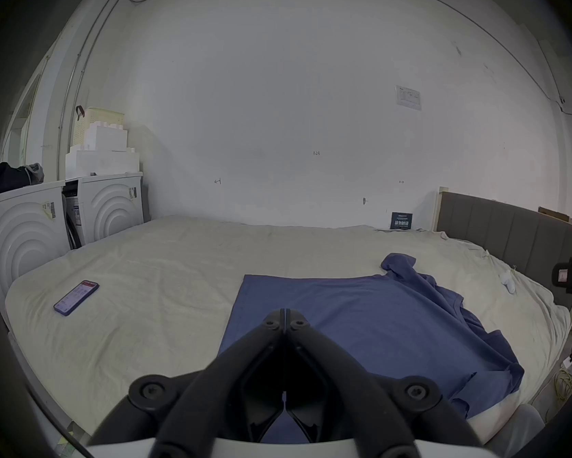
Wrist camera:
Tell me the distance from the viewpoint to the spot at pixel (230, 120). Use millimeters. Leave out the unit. 1110
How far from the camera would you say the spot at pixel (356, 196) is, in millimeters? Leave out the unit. 1199
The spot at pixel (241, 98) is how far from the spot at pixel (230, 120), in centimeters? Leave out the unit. 17.2
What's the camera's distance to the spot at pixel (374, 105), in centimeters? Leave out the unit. 102.9
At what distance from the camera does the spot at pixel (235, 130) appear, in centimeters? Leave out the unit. 112.6
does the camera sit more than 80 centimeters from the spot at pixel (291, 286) no
